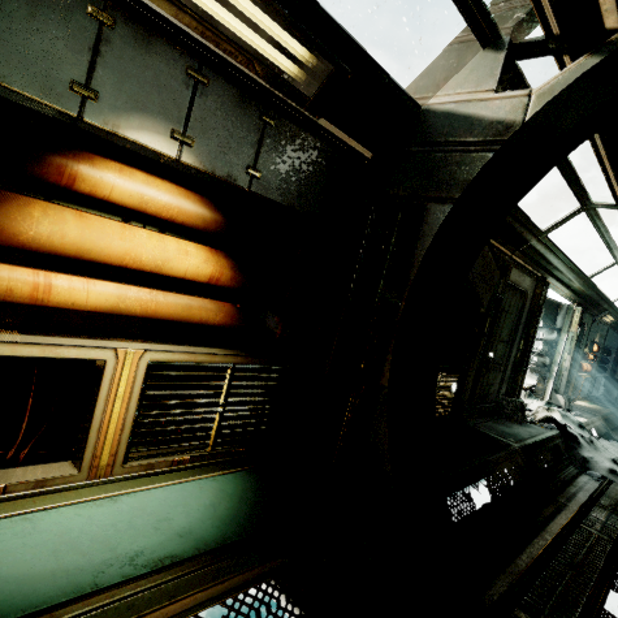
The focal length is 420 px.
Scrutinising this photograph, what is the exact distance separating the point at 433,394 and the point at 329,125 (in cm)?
223

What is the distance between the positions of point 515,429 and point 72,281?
6.95m

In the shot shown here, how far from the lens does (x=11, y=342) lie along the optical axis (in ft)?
7.23

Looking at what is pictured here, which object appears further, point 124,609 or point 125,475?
point 125,475

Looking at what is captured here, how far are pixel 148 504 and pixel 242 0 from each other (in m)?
2.93

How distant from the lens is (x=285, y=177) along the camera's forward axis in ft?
10.2

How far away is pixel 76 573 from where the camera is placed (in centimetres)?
200

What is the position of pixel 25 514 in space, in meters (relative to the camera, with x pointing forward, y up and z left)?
(2.30, -1.07, 1.47)

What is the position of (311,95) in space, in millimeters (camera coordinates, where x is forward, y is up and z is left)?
(2819, 1452, -28)

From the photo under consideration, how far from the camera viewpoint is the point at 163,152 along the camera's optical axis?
248 cm

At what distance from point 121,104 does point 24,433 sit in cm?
190

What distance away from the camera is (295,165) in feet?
10.3

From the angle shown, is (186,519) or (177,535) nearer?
(177,535)

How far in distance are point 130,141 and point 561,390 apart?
37.1 feet

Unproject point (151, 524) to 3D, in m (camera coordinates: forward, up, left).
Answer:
(2.44, -1.22, 0.88)

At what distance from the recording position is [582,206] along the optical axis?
560 cm

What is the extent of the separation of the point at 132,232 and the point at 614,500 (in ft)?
24.0

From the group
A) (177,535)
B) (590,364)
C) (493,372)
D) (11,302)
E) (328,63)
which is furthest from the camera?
(590,364)

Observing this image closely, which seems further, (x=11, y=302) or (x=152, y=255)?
(x=152, y=255)

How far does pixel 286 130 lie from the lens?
301 centimetres

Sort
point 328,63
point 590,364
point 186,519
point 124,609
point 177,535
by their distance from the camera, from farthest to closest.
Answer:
1. point 590,364
2. point 328,63
3. point 186,519
4. point 177,535
5. point 124,609

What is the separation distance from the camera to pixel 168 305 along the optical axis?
281cm

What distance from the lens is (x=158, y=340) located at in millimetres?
2965
